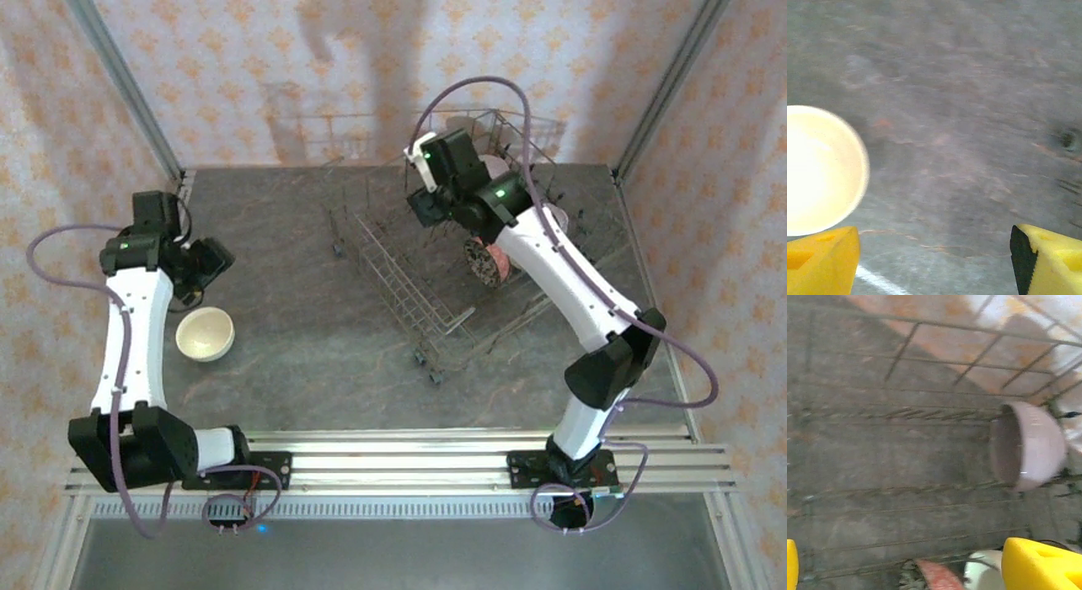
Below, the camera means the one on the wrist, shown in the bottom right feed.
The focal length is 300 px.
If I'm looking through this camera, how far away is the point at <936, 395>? 50 centimetres
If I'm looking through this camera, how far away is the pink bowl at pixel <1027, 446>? 34 centimetres
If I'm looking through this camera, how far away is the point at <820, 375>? 43 centimetres
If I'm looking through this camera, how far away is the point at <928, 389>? 50 centimetres
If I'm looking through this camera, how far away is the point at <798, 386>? 41 centimetres
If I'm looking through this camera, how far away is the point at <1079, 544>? 44 centimetres
